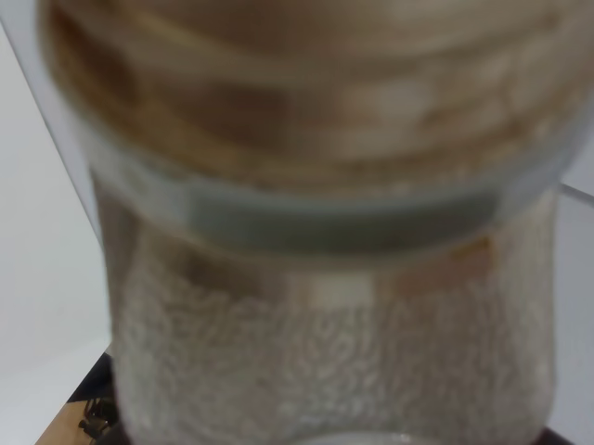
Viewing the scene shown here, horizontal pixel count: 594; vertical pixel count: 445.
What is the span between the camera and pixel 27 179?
0.986 ft

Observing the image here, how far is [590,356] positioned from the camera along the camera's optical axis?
33.7 centimetres

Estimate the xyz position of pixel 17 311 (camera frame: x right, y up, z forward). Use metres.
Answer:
(-0.167, -0.051, 0.340)

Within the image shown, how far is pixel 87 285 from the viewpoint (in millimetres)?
403

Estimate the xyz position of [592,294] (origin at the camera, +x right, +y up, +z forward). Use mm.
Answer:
(164, -38, 311)

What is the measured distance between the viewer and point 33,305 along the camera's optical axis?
1.161 feet

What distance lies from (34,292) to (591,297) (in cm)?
32.6

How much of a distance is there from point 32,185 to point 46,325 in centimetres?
11.6

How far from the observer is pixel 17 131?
0.922 feet

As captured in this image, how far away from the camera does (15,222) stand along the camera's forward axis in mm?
306

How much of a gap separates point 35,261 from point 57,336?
0.082 m

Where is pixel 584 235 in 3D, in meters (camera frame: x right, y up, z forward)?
(0.156, -0.005, 0.305)

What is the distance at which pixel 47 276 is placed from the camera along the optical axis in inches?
13.92

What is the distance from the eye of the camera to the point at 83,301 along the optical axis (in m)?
0.409

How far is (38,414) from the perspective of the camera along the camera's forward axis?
41.8 centimetres
